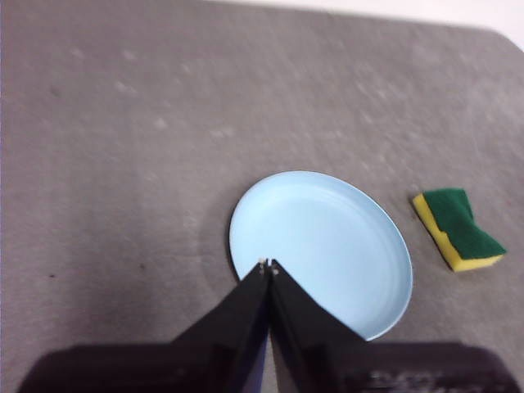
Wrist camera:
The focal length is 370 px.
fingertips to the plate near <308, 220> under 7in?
nope
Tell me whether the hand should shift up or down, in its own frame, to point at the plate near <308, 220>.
down
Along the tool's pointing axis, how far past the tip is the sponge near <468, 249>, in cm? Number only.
27.4
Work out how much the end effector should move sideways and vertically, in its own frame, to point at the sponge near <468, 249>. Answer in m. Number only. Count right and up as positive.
(+0.234, -0.139)
